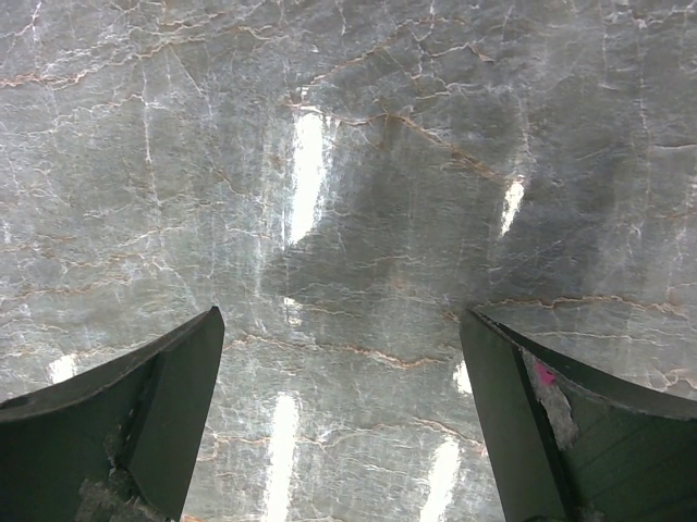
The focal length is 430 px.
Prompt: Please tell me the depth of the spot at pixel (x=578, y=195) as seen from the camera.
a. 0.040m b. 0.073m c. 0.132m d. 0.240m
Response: c

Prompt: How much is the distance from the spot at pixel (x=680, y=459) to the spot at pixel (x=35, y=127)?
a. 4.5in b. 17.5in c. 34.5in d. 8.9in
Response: d

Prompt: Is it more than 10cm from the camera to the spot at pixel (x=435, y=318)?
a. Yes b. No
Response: a

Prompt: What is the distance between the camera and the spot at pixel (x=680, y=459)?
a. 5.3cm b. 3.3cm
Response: a

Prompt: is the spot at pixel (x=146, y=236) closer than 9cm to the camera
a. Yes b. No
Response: b

